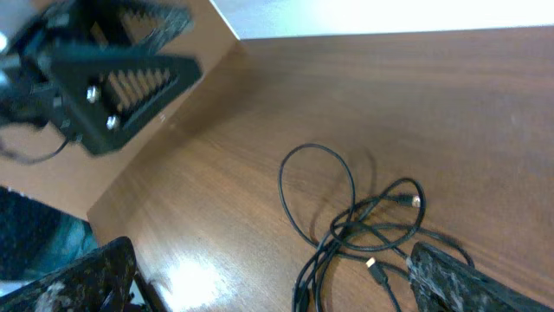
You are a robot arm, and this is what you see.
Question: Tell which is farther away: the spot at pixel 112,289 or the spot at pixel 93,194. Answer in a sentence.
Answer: In this photo, of the spot at pixel 112,289 and the spot at pixel 93,194, the more distant one is the spot at pixel 93,194.

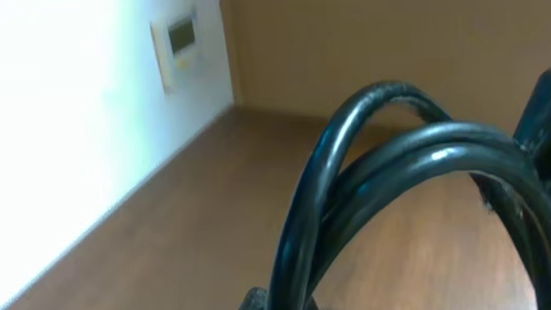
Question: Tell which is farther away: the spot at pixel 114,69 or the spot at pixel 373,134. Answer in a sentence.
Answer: In this photo, of the spot at pixel 114,69 and the spot at pixel 373,134, the more distant one is the spot at pixel 373,134.

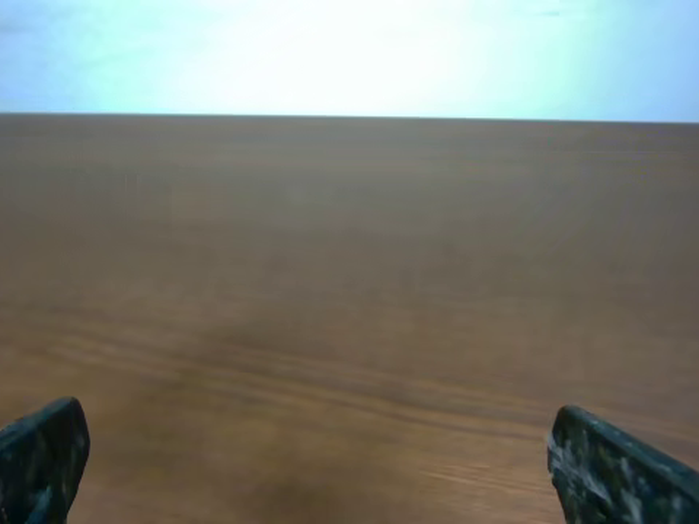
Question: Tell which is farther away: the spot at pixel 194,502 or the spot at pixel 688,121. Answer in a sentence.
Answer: In this photo, of the spot at pixel 194,502 and the spot at pixel 688,121, the more distant one is the spot at pixel 688,121.

